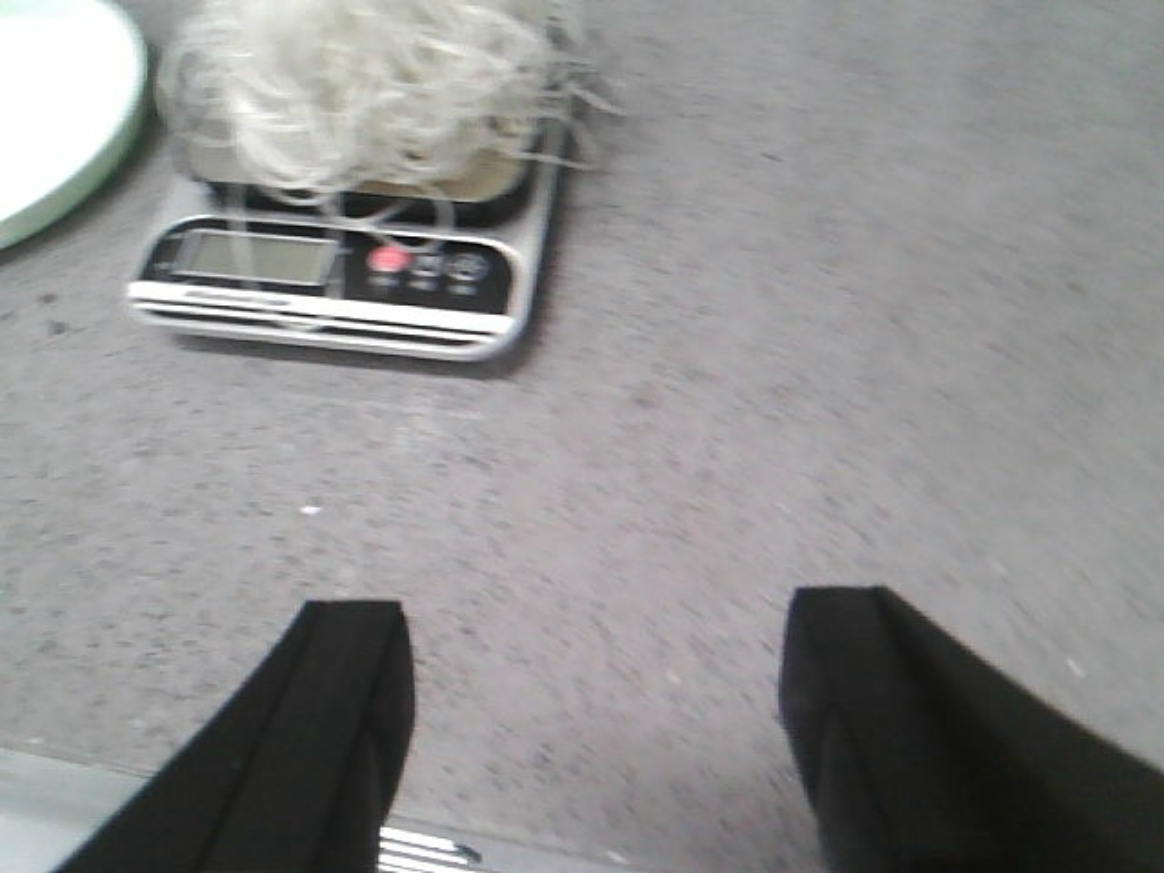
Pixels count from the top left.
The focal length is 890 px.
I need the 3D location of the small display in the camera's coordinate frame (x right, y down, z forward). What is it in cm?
(-13.6, -6.0, 33.6)
